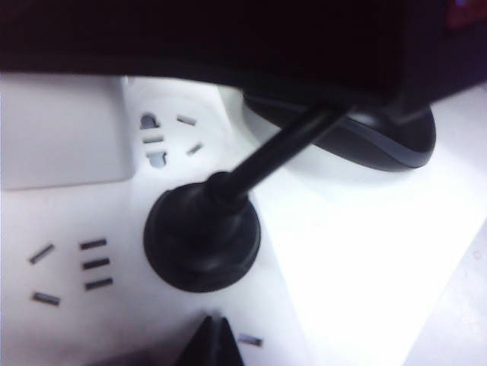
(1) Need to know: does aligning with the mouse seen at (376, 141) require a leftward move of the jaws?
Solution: No
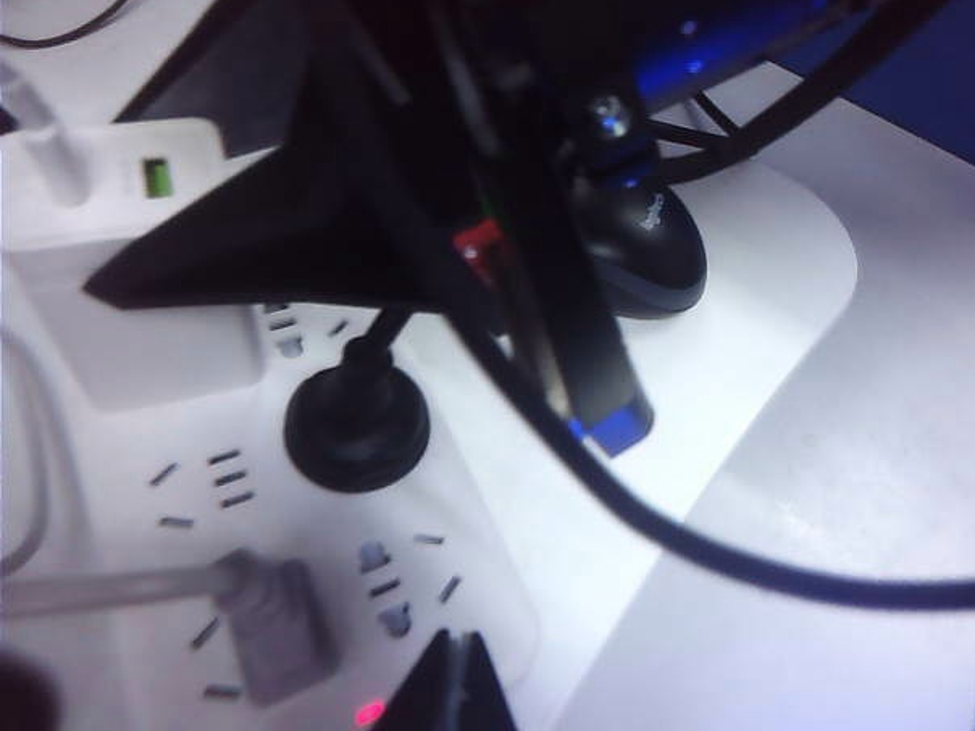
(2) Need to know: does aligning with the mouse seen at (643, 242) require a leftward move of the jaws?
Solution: No
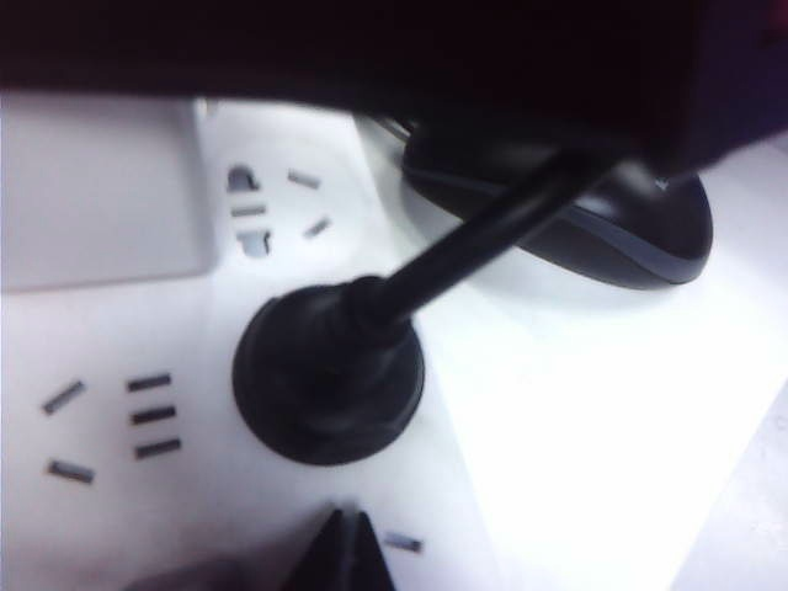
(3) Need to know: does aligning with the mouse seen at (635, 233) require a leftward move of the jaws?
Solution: No
